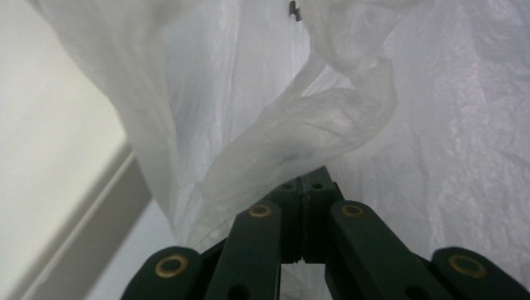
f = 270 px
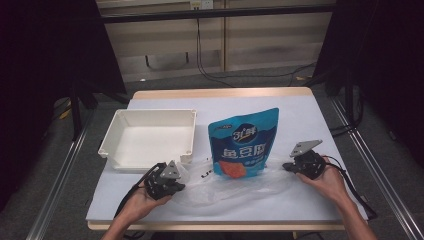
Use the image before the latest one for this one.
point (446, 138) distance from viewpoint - 150 millimetres
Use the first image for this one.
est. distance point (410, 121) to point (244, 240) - 136 millimetres
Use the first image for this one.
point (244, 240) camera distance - 63 millimetres
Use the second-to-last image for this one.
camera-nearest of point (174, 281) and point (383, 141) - point (174, 281)
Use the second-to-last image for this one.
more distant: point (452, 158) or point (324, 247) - point (452, 158)
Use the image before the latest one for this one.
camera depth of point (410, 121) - 158 millimetres
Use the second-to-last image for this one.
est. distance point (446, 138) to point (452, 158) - 12 millimetres
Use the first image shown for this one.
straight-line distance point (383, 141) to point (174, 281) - 136 millimetres
